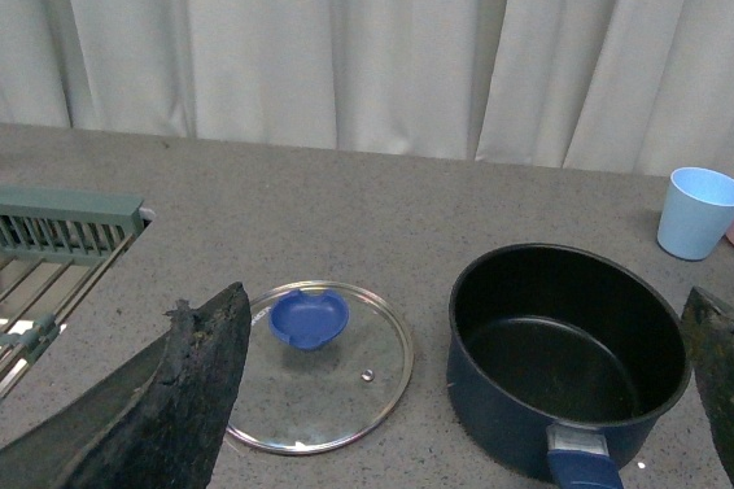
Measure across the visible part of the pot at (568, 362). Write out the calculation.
Actual size: about 17.5 cm
Edge pixels: (508, 466), (606, 260)
Apparent size = sqrt((606 - 508)^2 + (466 - 260)^2) = 228 px
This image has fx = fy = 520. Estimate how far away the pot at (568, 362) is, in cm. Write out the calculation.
Depth = focal length * actual size / apparent size = 520 * 17.5 / 228 = 39.9 cm
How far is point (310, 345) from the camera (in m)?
0.37
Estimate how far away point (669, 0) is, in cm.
59.1
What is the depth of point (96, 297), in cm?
47.8
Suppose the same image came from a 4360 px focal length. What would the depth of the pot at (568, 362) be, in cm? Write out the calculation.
Depth = focal length * actual size / apparent size = 4360 * 17.5 / 228 = 334.6 cm
